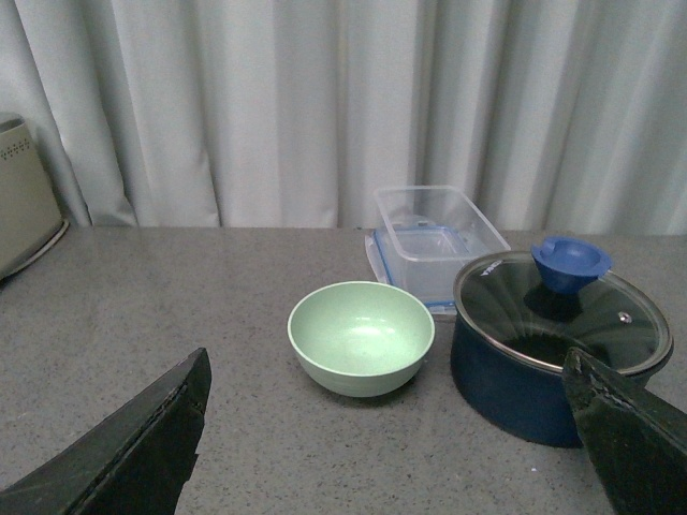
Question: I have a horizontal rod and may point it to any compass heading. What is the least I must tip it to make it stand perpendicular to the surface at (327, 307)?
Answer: 21°

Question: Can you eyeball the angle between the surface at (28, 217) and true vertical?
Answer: 4°

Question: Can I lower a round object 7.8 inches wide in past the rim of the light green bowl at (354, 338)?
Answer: no

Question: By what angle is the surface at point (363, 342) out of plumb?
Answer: 69°

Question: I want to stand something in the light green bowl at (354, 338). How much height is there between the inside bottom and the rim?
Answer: 2.1 inches

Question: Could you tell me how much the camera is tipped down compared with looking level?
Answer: 30°

